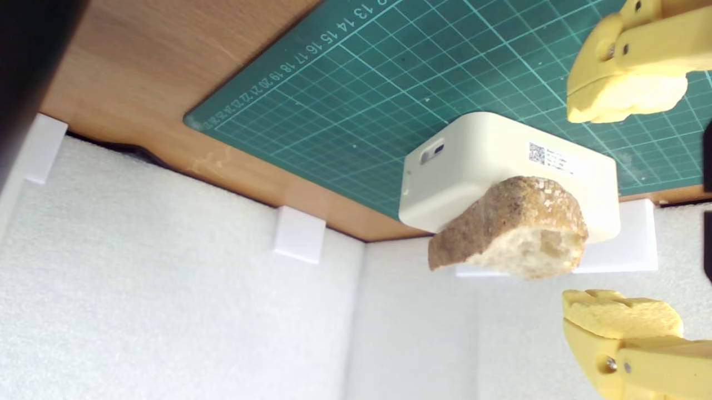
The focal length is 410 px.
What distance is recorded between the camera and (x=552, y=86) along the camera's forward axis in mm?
257

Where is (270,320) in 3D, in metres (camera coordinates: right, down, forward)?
(-0.097, 0.148, 0.548)

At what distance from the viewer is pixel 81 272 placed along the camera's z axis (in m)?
0.425

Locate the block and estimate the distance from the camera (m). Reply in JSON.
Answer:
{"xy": [478, 160], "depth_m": 0.277}

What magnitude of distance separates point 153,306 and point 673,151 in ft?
1.645

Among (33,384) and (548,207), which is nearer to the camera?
(548,207)

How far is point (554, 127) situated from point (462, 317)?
0.927 feet

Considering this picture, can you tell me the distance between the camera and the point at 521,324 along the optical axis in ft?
1.471

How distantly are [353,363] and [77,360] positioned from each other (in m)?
0.349

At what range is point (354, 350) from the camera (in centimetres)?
61.4

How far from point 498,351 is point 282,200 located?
1.050ft

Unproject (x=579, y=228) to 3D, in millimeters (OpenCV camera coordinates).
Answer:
(138, 11, 244)

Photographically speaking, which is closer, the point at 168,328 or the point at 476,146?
the point at 476,146

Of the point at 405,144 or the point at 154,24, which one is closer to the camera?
the point at 154,24

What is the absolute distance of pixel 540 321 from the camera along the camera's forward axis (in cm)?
43.4

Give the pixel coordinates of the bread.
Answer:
(515, 233)

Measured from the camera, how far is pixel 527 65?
24.4 centimetres

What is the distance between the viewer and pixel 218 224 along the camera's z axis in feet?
1.716

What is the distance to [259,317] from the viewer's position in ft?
1.770
